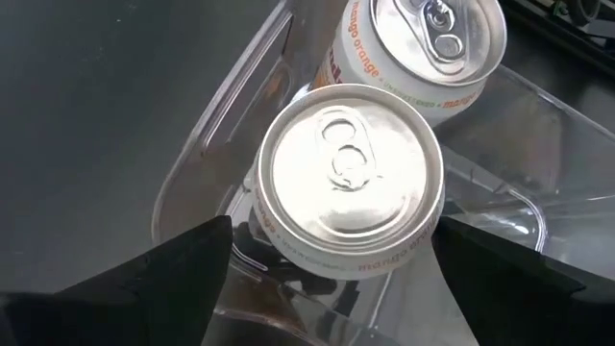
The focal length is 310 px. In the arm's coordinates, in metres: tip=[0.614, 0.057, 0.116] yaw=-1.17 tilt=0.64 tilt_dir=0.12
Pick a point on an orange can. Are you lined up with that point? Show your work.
Orange can: pixel (348, 180)
Going straight down, the gripper lands at: (339, 230)
Gap right in the image ≈ -0.002 m
Gap up in the image ≈ 0.014 m
Image right, in the arm's axes = (cos(yaw), sin(yaw)) = (cos(-1.17), sin(-1.17)) = (0.390, -0.921)
Image up, in the arm's axes = (-sin(yaw), cos(yaw)) = (0.921, 0.390)
Move = gap right × image right + gap up × image up = -0.002 × (0.390, -0.921) + 0.014 × (0.921, 0.390) = (0.012, 0.007) m
Target = tip + move = (0.614, 0.057) + (0.012, 0.007) = (0.626, 0.064) m
Length of the move = √(0.012² + 0.007²) = 0.014 m
Lined up (within 0.02 m)? 0.014 < 0.02, so yes
